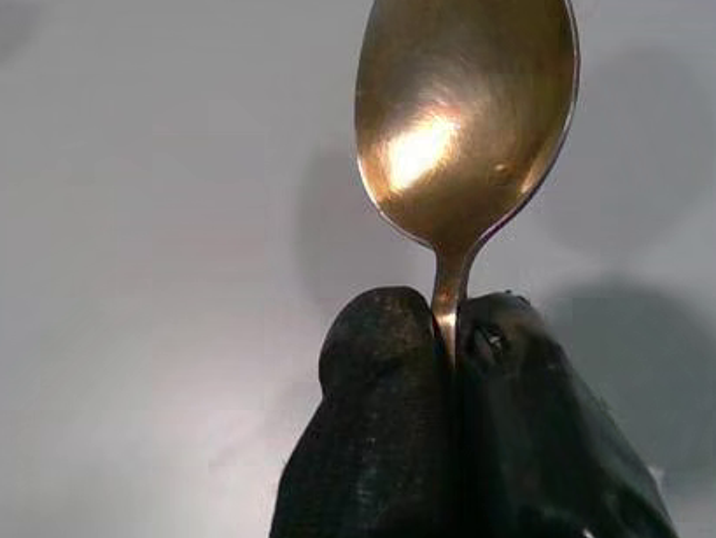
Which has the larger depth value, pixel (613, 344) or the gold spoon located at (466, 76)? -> pixel (613, 344)
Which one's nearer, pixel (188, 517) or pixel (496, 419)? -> pixel (496, 419)
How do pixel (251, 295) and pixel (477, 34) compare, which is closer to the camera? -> pixel (477, 34)
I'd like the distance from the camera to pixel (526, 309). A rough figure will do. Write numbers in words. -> eighty-eight millimetres
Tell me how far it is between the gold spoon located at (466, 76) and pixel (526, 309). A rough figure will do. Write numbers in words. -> forty-four millimetres
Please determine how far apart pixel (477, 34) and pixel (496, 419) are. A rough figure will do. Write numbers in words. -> sixty-seven millimetres
